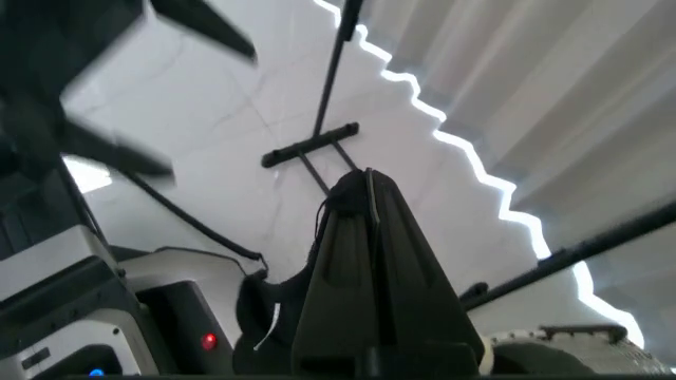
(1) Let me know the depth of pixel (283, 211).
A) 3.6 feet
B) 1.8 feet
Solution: A)
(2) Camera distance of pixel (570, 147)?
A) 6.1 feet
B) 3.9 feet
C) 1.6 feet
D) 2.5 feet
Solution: B)
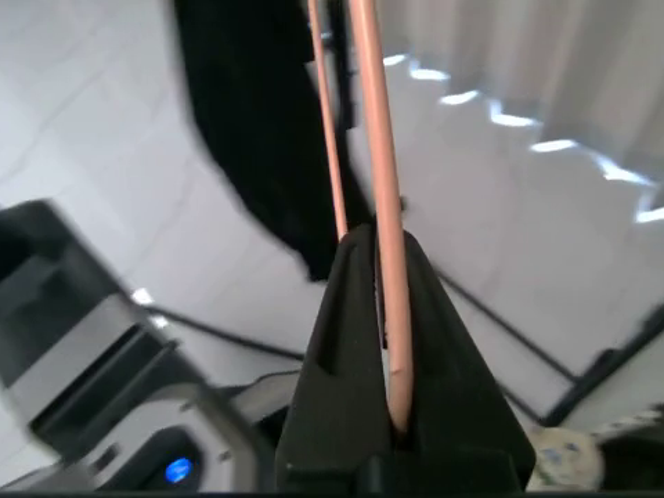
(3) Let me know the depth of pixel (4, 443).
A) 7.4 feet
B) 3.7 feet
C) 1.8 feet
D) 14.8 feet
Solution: B)
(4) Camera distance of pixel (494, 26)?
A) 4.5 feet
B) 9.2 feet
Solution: A)
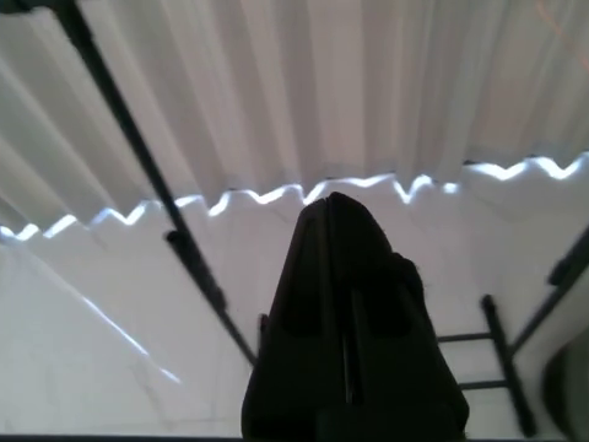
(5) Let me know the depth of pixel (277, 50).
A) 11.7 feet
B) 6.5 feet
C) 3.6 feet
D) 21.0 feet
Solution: C)
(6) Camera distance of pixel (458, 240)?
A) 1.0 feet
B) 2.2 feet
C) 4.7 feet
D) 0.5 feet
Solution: C)
